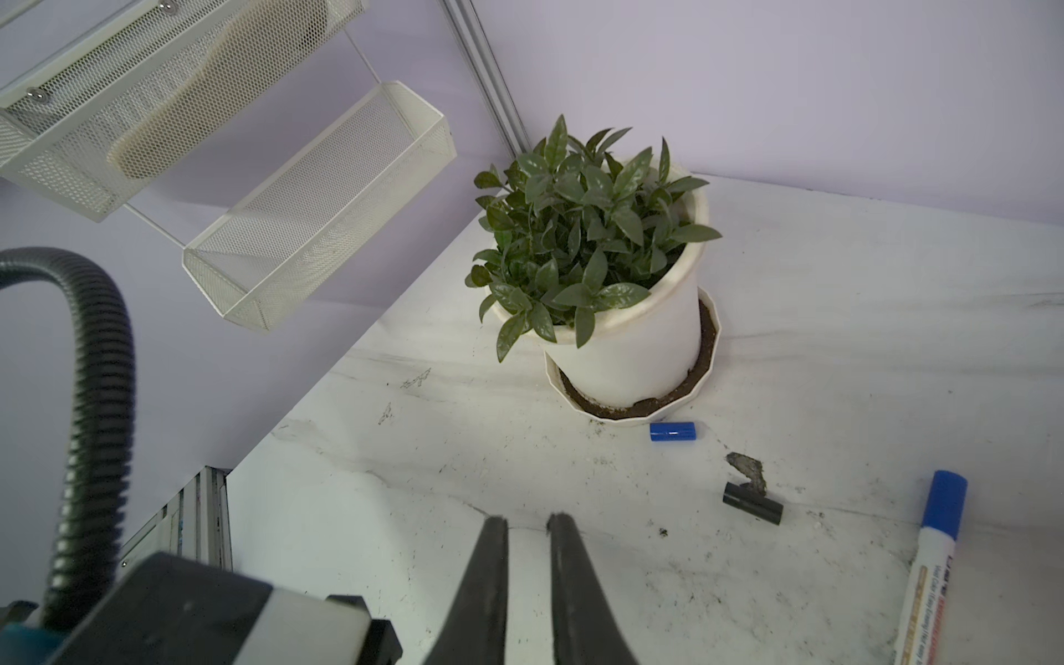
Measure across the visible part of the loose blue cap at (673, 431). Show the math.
Real span: about 3.4 cm
Endpoints: (650, 432), (695, 431)
Apparent span = sqrt((695 - 650)^2 + (432 - 431)^2) = 45 px
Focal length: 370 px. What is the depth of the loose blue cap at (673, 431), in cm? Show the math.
Depth = focal length * real span / apparent span = 370 * 3.4 / 45 = 28.0 cm
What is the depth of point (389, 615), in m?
0.327
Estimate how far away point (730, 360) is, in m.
0.321
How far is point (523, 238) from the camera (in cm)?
23.8
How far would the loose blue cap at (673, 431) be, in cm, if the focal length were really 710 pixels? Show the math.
Depth = focal length * real span / apparent span = 710 * 3.4 / 45 = 53.6 cm
